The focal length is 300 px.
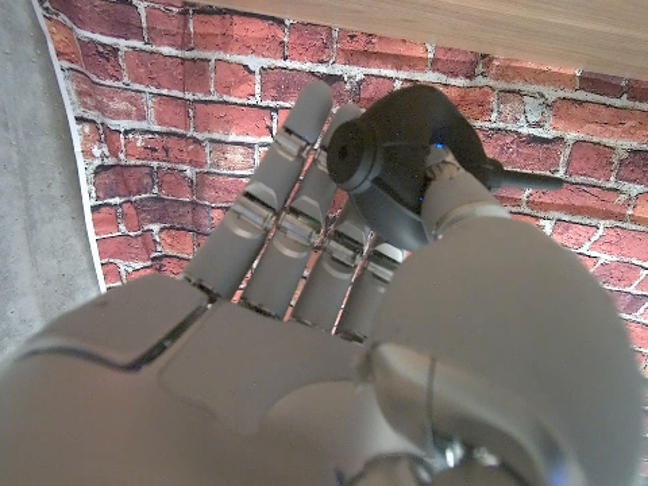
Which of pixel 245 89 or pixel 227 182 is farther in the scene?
pixel 227 182

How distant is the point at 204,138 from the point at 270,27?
23.8 centimetres

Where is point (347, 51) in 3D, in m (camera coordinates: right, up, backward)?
(0.046, 0.340, -0.590)

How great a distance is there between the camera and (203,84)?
612mm

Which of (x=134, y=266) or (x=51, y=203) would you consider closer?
(x=51, y=203)

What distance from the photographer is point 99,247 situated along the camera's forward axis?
0.60 meters

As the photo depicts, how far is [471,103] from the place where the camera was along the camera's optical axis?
56.9 cm

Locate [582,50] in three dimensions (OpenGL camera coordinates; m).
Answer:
(0.403, 0.276, -0.473)

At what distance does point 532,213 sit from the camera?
0.58 metres

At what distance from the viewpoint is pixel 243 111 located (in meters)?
0.62

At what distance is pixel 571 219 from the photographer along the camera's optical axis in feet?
1.88

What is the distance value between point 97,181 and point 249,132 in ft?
0.94

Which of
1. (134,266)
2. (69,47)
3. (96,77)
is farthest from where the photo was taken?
(134,266)

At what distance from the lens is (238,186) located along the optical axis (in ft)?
2.22

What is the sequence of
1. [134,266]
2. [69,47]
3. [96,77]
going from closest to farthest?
1. [69,47]
2. [96,77]
3. [134,266]

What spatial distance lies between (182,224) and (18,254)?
284 mm

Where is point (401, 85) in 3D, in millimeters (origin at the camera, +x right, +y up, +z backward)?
(152, 283, -594)

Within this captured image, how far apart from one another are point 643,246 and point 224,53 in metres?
0.88

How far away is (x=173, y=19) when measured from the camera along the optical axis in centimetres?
58.9

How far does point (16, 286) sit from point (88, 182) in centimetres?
19.4

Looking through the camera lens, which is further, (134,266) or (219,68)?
(134,266)

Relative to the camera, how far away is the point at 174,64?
611 mm

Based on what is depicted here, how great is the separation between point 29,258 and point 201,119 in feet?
1.25
